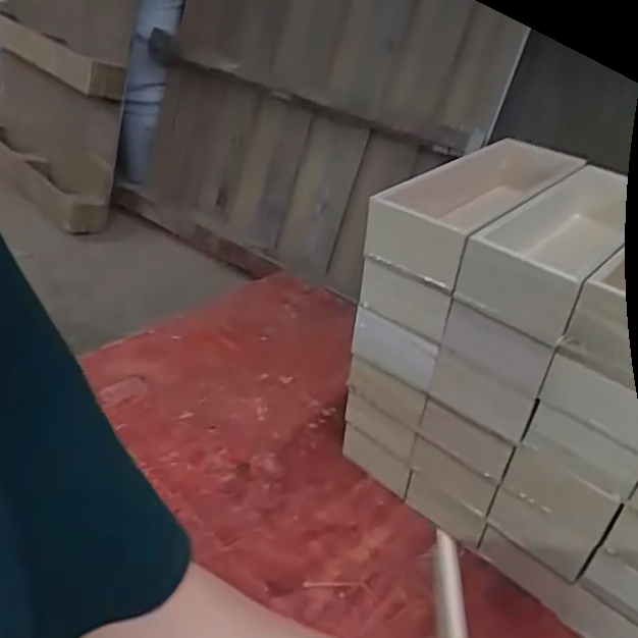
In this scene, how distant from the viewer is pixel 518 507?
64.4 cm

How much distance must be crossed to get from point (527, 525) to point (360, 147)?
4.602 ft

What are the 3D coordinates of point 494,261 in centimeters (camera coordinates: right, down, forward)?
(14.9, -4.9, 53.4)

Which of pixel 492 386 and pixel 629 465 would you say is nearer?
pixel 629 465

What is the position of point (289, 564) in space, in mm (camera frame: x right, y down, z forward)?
(-32, 267, 688)

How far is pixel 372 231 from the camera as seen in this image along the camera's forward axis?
611 millimetres

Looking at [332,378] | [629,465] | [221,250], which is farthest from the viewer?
[221,250]

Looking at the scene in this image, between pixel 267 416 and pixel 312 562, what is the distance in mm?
241

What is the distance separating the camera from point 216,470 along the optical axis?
31.23 inches

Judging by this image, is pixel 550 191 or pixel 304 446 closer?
pixel 550 191

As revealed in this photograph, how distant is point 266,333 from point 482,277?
561 millimetres

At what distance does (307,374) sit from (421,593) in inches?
14.88

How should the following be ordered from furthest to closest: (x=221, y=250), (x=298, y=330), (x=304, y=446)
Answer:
(x=221, y=250), (x=298, y=330), (x=304, y=446)

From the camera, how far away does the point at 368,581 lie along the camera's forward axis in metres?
0.69

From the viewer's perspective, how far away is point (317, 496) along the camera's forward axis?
2.544ft

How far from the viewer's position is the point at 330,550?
0.71m

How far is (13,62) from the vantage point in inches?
96.72

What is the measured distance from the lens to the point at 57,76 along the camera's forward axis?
2.19 meters

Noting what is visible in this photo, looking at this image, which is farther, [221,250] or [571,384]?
[221,250]

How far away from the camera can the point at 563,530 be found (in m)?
0.61

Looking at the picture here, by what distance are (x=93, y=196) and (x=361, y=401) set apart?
5.719 ft

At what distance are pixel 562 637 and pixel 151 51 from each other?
6.704ft

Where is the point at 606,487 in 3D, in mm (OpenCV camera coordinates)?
(256, 150, 561)
